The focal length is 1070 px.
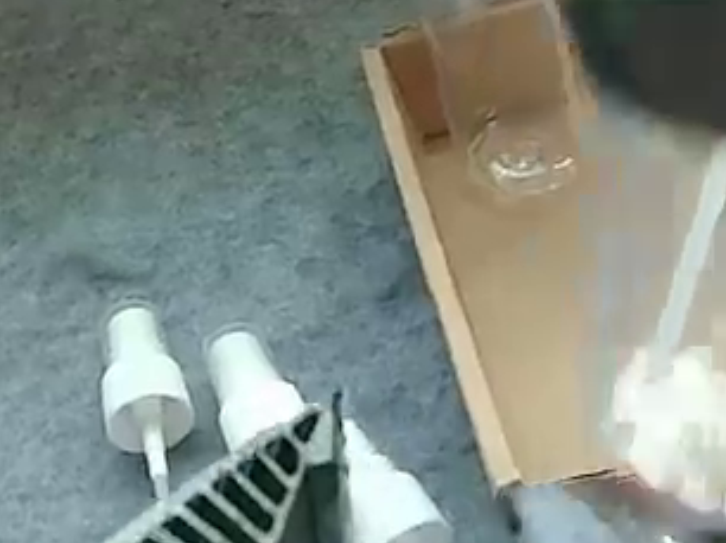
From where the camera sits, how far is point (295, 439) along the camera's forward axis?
4.94 inches

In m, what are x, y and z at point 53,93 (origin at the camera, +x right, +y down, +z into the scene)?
(-0.114, -0.065, 0.395)

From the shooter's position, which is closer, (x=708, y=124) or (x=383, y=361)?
(x=708, y=124)

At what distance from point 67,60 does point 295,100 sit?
0.329 ft

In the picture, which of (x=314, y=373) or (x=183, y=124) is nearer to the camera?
(x=314, y=373)

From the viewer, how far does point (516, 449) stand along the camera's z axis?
0.858 feet

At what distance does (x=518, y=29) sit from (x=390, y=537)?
127 mm

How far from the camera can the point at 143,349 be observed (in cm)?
28.6

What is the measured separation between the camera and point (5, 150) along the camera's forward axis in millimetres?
379

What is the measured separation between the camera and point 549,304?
0.286 meters

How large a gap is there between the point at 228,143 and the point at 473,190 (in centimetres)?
8.8

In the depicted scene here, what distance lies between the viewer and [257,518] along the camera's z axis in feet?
0.372

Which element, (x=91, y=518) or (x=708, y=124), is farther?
(x=91, y=518)

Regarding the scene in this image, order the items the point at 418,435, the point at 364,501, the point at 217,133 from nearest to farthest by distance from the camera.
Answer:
the point at 364,501
the point at 418,435
the point at 217,133

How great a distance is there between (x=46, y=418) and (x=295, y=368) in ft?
0.237

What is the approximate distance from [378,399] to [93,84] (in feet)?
0.601

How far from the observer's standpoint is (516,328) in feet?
0.930

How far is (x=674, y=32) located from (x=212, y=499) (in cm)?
6.5

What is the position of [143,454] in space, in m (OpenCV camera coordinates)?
(-0.059, 0.049, 0.287)

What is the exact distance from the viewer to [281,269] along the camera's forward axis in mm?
316

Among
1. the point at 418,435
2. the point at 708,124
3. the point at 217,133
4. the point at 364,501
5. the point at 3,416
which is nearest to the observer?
the point at 708,124

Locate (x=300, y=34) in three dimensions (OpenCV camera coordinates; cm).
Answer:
(-2.3, -8.5, 38.4)

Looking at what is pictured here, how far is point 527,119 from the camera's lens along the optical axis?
0.300 meters
